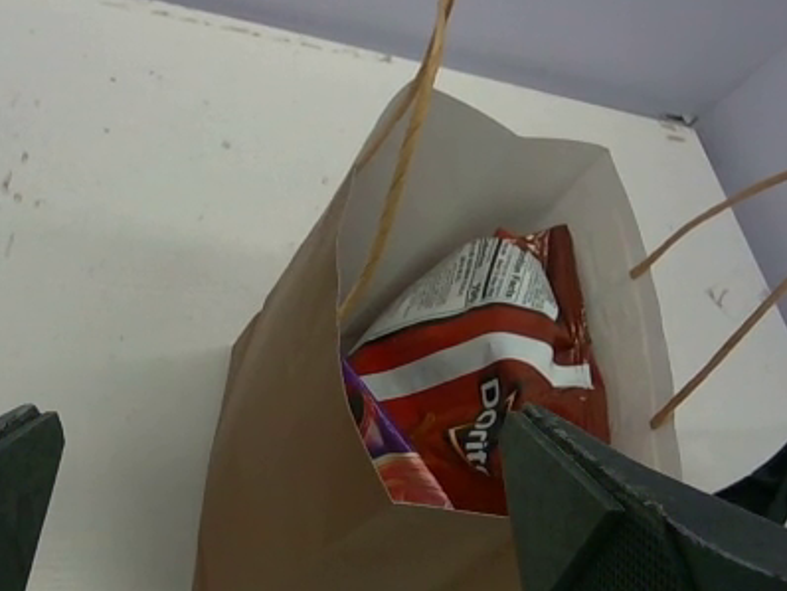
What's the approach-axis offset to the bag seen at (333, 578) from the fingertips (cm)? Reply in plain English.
I'd say 4.7 cm.
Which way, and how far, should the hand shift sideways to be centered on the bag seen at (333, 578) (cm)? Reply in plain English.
It comes to 1.6 cm to the right.
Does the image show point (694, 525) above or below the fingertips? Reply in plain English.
Point (694, 525) appears below the fingertips in the image.
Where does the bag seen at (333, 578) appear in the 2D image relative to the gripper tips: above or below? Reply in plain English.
In the 2D image, the bag seen at (333, 578) is below the gripper tips.
